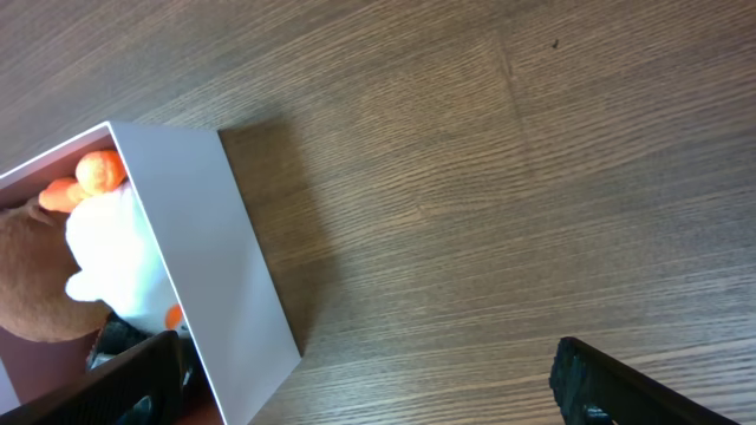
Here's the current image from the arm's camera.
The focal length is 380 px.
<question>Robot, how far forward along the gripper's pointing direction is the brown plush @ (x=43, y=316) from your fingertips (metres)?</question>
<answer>0.132 metres</answer>
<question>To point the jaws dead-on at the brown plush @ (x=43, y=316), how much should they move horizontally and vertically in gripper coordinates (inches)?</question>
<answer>8.9 inches left and 4.0 inches down</answer>
